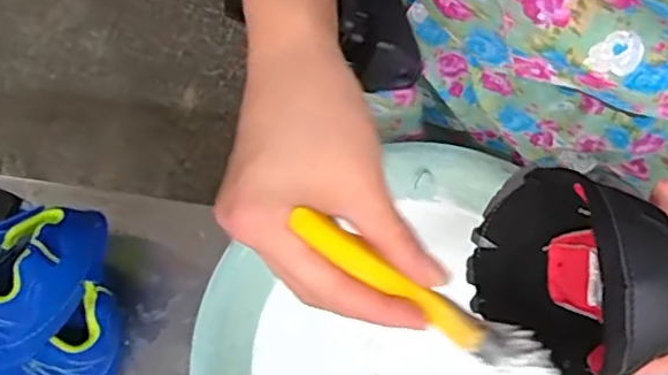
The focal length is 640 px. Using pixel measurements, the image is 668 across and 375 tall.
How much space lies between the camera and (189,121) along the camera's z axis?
58.06 inches

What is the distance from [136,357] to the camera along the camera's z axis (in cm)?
59.2

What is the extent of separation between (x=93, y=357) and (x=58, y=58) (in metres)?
1.19

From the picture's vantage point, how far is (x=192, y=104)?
148.8cm

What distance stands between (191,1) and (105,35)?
0.721 ft

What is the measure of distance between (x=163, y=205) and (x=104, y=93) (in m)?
0.95

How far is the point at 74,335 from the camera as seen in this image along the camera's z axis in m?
0.55

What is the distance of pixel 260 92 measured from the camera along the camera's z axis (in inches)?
10.54

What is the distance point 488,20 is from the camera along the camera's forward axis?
0.948 feet

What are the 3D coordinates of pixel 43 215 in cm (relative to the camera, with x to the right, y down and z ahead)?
(-23.1, 2.2, 53.9)

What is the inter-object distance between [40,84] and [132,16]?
0.26 m

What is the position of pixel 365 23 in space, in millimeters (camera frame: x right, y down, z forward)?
(15, -79, 310)

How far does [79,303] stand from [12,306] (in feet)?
0.19

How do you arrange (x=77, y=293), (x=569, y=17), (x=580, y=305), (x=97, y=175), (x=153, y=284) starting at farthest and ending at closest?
(x=97, y=175)
(x=153, y=284)
(x=77, y=293)
(x=580, y=305)
(x=569, y=17)

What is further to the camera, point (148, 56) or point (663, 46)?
point (148, 56)

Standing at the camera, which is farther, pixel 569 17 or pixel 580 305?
pixel 580 305

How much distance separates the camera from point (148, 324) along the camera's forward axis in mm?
601

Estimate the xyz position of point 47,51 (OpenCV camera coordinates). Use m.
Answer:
(-0.663, -0.318, 1.566)

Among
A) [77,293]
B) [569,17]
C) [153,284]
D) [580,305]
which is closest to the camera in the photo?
[569,17]

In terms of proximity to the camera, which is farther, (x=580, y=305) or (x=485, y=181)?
(x=485, y=181)

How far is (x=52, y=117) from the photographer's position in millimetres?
1467

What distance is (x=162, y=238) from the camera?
24.69 inches

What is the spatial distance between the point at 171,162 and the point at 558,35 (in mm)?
1259
